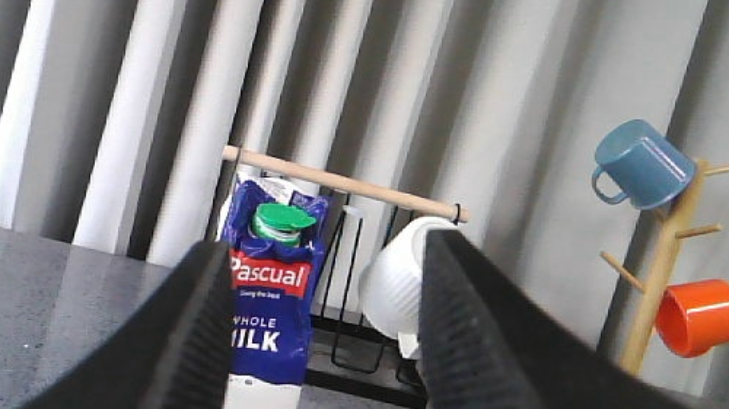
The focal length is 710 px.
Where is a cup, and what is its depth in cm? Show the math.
Location: (652, 172)
Edge pixels: (601, 141), (670, 199)
Size in pixels = √((670 - 601)² + (199 - 141)²) = 90 px
Physical size ≈ 9.3 cm
Distance from the camera = focal length × physical size / size in pixels = 710 × 9.3 / 90 = 73.4 cm
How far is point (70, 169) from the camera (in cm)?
82.1
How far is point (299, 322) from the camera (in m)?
0.399
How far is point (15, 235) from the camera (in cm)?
77.6
